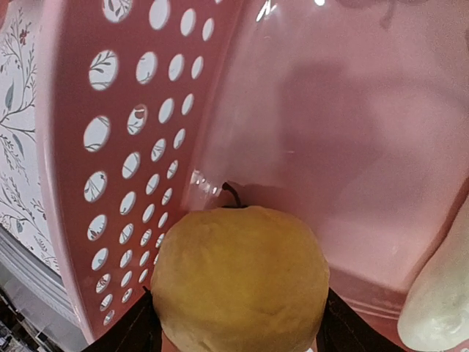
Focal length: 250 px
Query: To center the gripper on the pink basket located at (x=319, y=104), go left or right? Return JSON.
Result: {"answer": "right"}
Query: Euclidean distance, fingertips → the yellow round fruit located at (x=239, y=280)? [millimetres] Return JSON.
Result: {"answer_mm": 30}
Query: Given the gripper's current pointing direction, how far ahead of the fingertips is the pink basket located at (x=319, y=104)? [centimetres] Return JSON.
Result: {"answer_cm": 4.0}
